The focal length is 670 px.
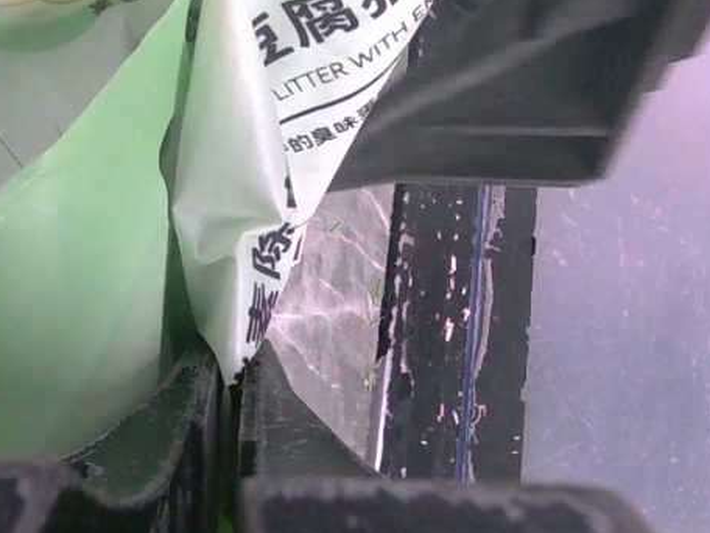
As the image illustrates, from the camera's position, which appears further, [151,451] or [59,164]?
[59,164]

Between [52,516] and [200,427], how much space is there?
0.062m

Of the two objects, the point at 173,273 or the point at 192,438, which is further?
the point at 173,273

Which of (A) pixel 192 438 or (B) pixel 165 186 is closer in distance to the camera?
(A) pixel 192 438

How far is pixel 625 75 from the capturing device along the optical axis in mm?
151

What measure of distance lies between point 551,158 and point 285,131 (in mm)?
90

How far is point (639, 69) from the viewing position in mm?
146

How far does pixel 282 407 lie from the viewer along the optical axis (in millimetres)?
100

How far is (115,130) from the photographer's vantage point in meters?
0.113

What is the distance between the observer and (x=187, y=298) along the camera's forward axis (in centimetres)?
12.7

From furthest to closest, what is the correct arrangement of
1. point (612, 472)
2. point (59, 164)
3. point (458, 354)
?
point (612, 472) > point (458, 354) > point (59, 164)

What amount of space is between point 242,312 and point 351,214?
192mm

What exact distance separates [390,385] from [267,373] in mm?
210

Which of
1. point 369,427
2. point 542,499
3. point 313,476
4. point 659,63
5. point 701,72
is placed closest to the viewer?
point 542,499

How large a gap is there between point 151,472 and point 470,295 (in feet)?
1.002

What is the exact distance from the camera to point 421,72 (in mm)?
151

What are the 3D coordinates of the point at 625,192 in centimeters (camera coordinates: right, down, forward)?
(19.1, -5.3, 51.0)

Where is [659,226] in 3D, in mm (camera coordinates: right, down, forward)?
(233, -31, 555)

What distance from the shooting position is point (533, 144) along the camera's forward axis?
0.180 m

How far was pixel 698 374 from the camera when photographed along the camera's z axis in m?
0.597

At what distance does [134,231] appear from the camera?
116mm

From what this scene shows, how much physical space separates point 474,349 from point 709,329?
35.5cm

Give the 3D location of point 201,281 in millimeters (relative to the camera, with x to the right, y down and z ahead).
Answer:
(-28, 3, 120)
